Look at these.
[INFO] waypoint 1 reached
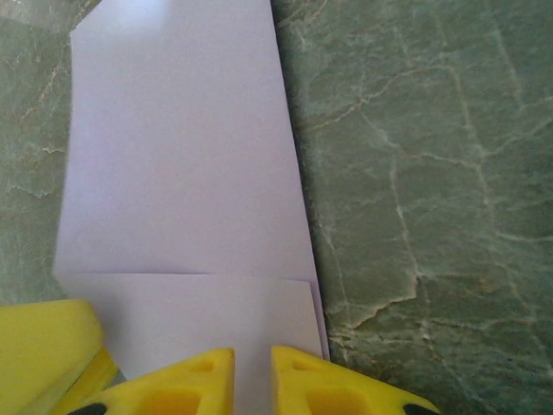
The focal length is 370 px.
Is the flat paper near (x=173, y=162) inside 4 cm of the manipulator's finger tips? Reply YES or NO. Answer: NO
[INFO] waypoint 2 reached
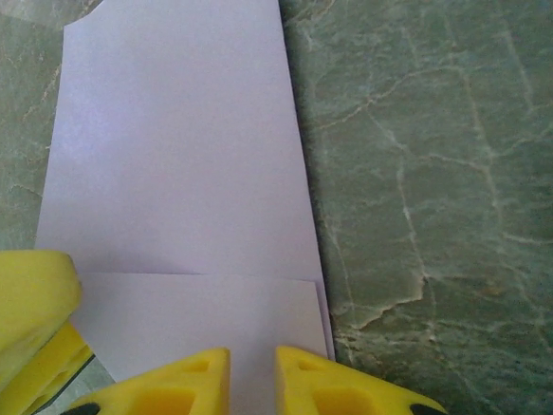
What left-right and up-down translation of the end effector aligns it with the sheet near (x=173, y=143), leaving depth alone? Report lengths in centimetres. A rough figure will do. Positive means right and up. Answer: [-2, 5]
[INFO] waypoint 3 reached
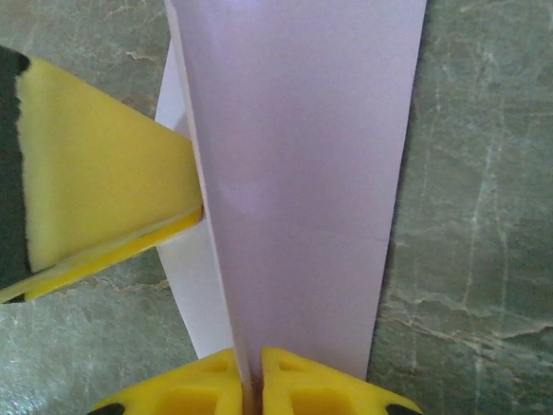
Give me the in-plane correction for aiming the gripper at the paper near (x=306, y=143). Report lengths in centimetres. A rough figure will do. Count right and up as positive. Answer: [1, 5]
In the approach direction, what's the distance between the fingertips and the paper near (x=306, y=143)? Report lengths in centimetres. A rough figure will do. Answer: 3
